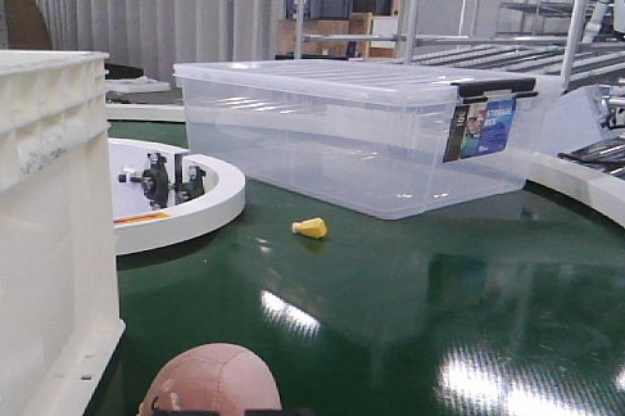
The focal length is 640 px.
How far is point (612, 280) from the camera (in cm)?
66.1
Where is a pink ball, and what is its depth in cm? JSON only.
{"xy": [212, 378], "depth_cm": 34.9}
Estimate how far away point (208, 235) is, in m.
0.803
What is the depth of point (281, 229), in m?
0.826
